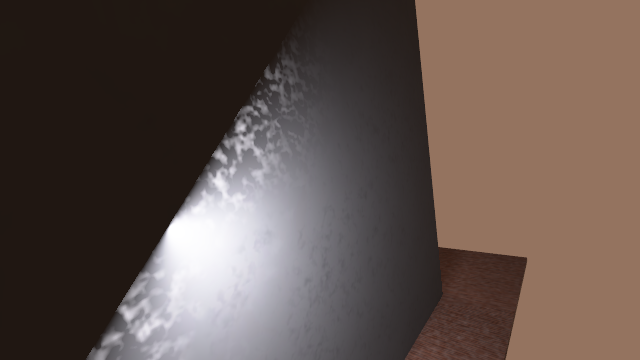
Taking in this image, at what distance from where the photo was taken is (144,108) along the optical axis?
96.6 cm

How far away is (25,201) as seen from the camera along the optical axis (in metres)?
0.751

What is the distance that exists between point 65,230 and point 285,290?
88.9 cm

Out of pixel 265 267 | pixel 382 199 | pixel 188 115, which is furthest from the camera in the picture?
pixel 382 199

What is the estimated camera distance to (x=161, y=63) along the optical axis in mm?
1008

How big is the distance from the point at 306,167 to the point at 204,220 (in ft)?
1.972

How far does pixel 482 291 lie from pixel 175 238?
3169 millimetres

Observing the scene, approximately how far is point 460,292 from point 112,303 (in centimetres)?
320.1

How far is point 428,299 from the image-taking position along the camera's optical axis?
2.888 m

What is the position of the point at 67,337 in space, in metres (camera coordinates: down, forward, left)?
(0.412, 0.810, 0.661)

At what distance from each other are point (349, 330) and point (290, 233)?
81.2 cm

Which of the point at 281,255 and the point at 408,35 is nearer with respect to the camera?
the point at 281,255

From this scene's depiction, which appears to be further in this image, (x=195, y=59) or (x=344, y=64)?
(x=344, y=64)

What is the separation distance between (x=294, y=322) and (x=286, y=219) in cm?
49.8

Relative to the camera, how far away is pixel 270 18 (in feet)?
4.542

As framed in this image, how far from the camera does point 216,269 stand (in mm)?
1156

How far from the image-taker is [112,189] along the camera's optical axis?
89.5 centimetres

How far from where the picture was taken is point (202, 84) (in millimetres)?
1121

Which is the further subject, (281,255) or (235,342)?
(281,255)

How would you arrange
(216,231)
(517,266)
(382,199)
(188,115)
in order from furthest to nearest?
(517,266), (382,199), (216,231), (188,115)

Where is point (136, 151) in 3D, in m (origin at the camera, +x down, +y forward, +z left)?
(-0.087, 0.946, 0.561)

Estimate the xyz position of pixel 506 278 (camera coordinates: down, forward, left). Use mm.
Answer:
(1059, 3328, -2004)

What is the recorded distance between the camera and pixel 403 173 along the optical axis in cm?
248.6
